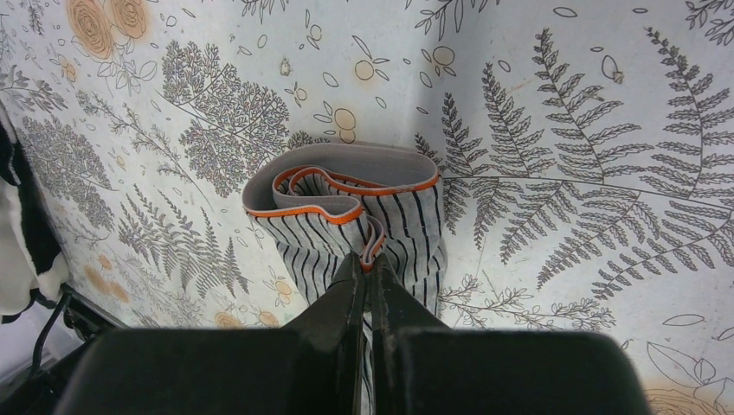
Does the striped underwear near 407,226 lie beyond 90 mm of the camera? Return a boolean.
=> True
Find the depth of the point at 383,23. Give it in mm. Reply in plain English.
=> Looking through the camera, the point at 383,23 is about 141 mm away.
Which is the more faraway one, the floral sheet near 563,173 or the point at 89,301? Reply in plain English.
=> Given the floral sheet near 563,173 and the point at 89,301, the farther one from the lens is the point at 89,301.
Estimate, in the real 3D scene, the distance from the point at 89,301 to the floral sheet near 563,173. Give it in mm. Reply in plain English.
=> Taking depth into account, the point at 89,301 and the floral sheet near 563,173 are 542 mm apart.
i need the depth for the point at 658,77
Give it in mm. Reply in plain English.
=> The depth of the point at 658,77 is 111 mm.
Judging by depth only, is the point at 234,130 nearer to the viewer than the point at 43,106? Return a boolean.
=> True
